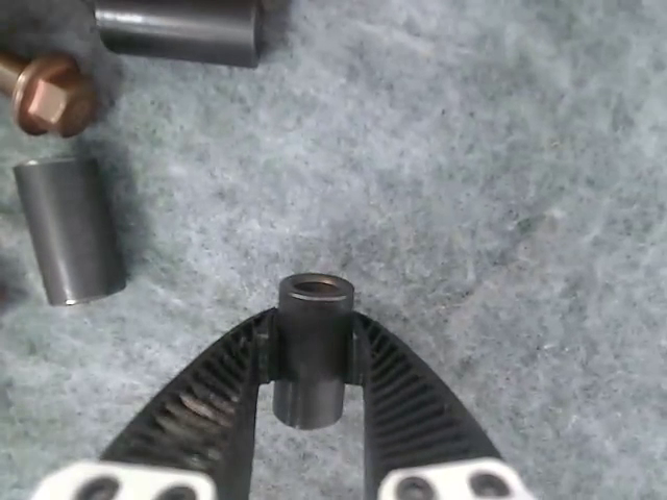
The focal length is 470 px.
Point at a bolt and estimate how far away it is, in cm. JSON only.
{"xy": [47, 88], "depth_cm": 10.5}
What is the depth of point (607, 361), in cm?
14.4
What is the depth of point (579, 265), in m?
0.14
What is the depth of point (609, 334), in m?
0.14
